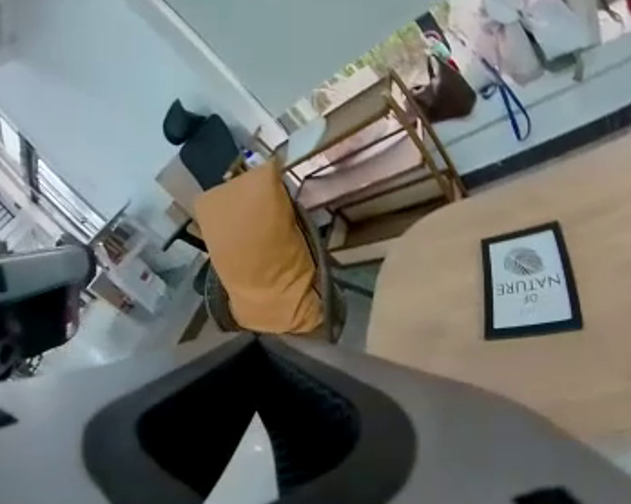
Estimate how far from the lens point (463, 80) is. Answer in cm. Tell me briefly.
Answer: By my estimate, point (463, 80) is 86.7 cm from the camera.
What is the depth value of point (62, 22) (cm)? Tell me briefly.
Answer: Point (62, 22) appears at a camera distance of 84.1 cm.
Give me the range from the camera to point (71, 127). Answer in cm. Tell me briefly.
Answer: The z-distance from the camera to point (71, 127) is 153.7 cm.
